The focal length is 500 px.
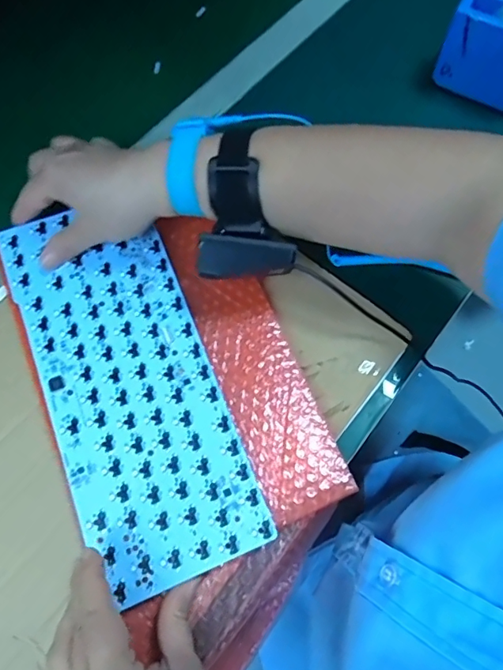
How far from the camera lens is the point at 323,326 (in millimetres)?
416

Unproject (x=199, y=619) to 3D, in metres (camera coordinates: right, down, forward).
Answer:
(-0.034, 0.192, 0.335)

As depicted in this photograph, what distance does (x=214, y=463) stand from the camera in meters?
0.36

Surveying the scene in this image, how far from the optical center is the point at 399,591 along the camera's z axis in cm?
25.0

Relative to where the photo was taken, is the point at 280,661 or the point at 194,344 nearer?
the point at 194,344

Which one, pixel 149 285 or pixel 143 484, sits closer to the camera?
pixel 143 484

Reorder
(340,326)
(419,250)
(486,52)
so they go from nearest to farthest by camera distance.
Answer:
(419,250) < (340,326) < (486,52)

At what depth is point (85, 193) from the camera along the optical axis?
38.1 centimetres

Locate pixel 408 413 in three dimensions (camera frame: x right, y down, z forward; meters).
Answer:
(0.197, 0.099, 0.605)

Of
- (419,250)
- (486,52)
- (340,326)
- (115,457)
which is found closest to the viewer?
(419,250)

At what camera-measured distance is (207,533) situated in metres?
0.34

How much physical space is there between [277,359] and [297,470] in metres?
0.09

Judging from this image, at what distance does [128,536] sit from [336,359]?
0.656ft

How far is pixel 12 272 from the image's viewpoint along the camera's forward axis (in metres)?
0.43

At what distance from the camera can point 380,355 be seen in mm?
405

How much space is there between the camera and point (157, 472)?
0.36 meters

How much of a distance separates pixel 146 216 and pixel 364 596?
29.4cm

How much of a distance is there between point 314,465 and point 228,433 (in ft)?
0.22

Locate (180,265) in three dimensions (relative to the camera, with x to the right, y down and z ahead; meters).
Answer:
(-0.057, -0.057, 0.429)

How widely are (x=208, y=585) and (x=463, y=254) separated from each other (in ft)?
0.93

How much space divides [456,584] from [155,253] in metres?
0.33

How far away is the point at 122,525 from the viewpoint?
346mm

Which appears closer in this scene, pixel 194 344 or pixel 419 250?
pixel 419 250
